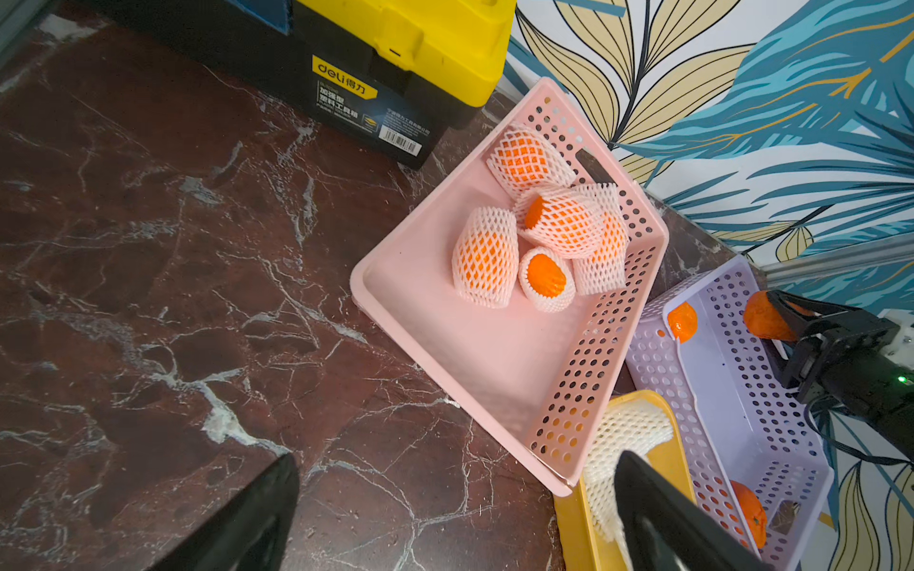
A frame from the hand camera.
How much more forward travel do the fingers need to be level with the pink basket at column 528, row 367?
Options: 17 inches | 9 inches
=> 9 inches
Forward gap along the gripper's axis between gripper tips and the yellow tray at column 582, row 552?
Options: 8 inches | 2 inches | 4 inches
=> 4 inches
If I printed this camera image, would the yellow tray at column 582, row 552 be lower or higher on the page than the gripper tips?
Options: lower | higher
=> lower
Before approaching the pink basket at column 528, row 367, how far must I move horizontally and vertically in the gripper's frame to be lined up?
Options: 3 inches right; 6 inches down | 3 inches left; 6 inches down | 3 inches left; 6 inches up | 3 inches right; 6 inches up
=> 3 inches right; 6 inches down
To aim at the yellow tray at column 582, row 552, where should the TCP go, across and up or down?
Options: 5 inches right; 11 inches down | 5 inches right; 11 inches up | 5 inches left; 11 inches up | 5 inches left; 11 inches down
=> 5 inches right; 11 inches down
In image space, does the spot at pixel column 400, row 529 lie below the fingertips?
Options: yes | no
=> yes
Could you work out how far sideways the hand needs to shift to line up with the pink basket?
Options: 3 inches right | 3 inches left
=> 3 inches right
